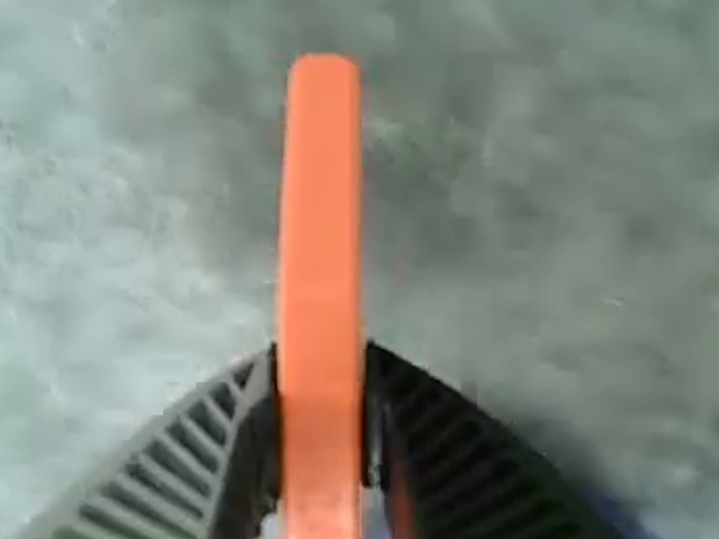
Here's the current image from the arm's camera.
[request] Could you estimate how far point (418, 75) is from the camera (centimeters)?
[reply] That's 13.6 cm.
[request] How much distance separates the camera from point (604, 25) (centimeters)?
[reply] 13.2 cm, roughly.
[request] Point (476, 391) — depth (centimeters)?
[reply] Roughly 15.1 cm.
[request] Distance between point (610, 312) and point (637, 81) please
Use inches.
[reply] Approximately 1.4 in.
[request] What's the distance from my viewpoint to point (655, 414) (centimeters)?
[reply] Estimated at 14.9 cm.
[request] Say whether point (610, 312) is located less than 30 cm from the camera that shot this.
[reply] yes
